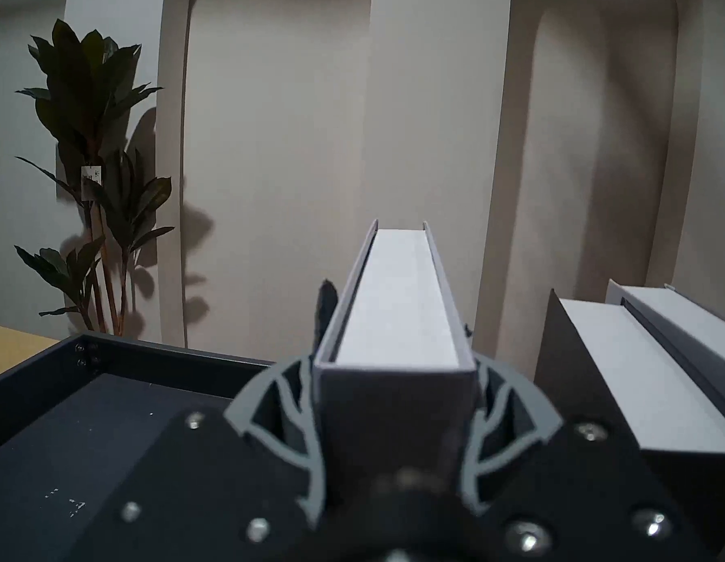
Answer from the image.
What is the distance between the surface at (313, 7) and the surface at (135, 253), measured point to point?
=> 4.0 feet
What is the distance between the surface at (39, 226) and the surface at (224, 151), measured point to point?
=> 3.4 feet
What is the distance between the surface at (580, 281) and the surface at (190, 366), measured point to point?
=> 5.4 feet
